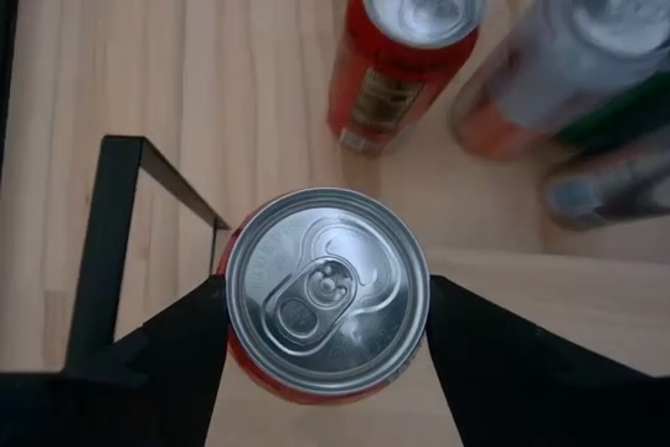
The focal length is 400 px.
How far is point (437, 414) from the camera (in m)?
0.220
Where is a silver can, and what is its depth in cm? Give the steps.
Position in the image: (328, 268)
Endpoints: (327, 189), (327, 401)
Apparent size = 401 − 189 = 212 px
True size ≈ 5.6 cm
Depth = focal length × true size / apparent size = 400 × 5.6 / 212 = 10.6 cm
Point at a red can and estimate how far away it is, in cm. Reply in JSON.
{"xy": [407, 42], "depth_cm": 17.6}
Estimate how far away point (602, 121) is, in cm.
25.0
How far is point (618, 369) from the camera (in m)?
0.060
